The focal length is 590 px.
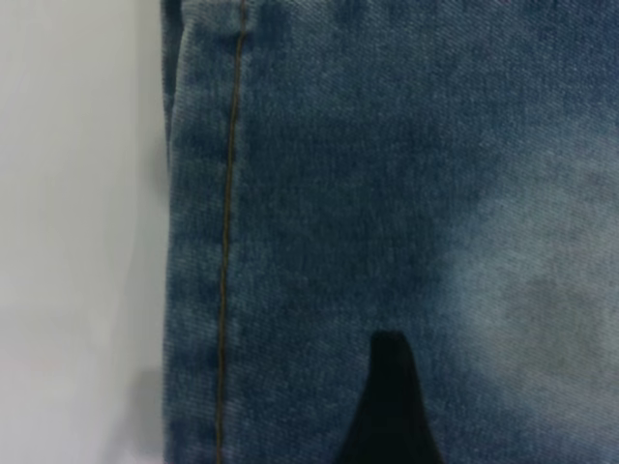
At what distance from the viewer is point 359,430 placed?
90 millimetres

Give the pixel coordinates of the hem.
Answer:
[226,243]

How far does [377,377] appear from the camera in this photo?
0.346 feet

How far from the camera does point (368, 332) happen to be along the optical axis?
0.526 feet

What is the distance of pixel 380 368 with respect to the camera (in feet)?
0.356

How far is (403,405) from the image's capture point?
0.316ft
